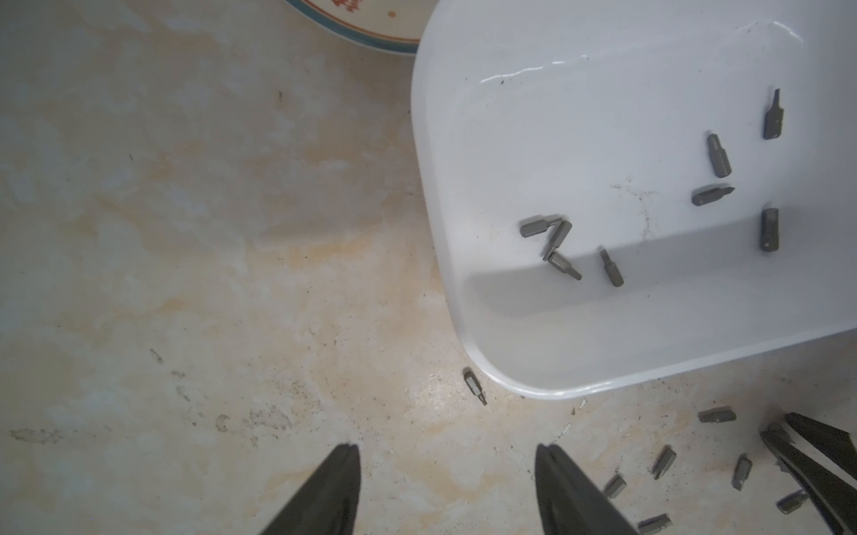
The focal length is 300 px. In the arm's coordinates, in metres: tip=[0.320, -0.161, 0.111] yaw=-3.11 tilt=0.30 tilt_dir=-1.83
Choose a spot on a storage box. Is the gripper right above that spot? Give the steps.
Storage box: pixel (603, 366)
Going straight down, the gripper lands at: (422, 332)
Gap right in the picture: about 0.085 m
Gap up in the picture: about 0.001 m
Picture right, in the arm's axes = (cos(yaw), sin(yaw)) = (cos(-3.11), sin(-3.11)) = (-1.000, -0.032)
Picture up, in the arm's axes = (-sin(yaw), cos(yaw)) = (0.032, -1.000)
Move = gap right * picture right + gap up * picture up = 0.085 * (-1.000, -0.032) + 0.001 * (0.032, -1.000) = (-0.085, -0.004) m
Target = tip + move = (0.320, -0.161) + (-0.085, -0.004) = (0.235, -0.165) m
Distance to move = sqrt((-0.085)^2 + (-0.004)^2) = 0.085 m
Lined up (within 0.02 m)? 0.085 >= 0.02, so no
